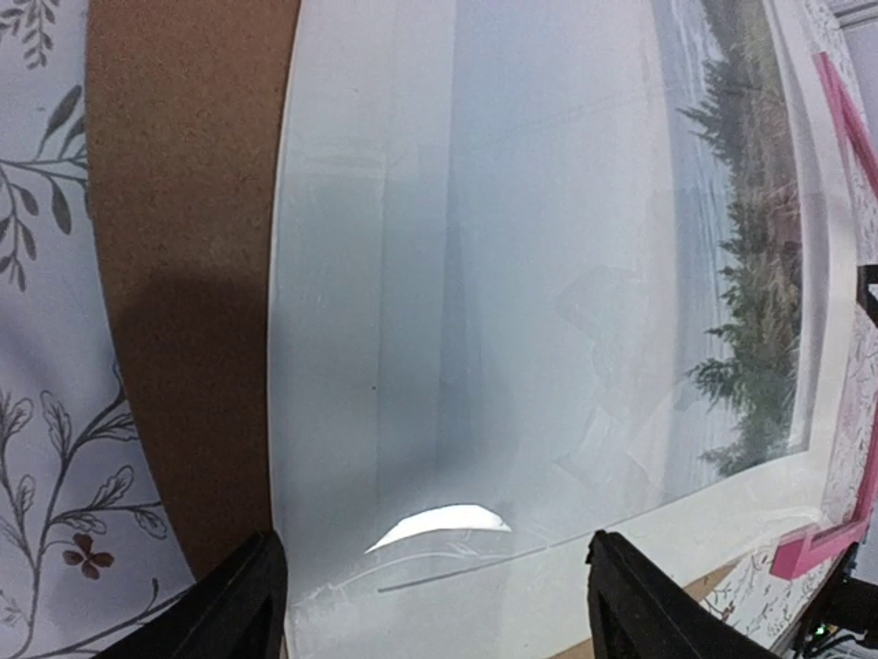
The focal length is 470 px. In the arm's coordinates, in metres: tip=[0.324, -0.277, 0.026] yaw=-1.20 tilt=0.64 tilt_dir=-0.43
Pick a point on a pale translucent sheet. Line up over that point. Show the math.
Pale translucent sheet: at (501, 218)
Going straight down, the gripper lands at: (398, 524)
Offset right in the picture ≈ 0.031 m
Offset up in the picture ≈ 0.079 m
Picture right, in the arm's axes = (cos(yaw), sin(yaw)) = (cos(-1.20), sin(-1.20)) = (0.362, -0.932)
Picture up, in the arm's axes = (-sin(yaw), cos(yaw)) = (0.932, 0.362)
Move = offset right × picture right + offset up × picture up = 0.031 × (0.362, -0.932) + 0.079 × (0.932, 0.362) = (0.085, 0.000) m
Target = tip + move = (0.324, -0.277) + (0.085, 0.000) = (0.409, -0.277) m
Distance to move = √(0.085² + 0.000²) = 0.085 m
Lined up before the move (within 0.02 m)? 0.085 ≥ 0.02, so no
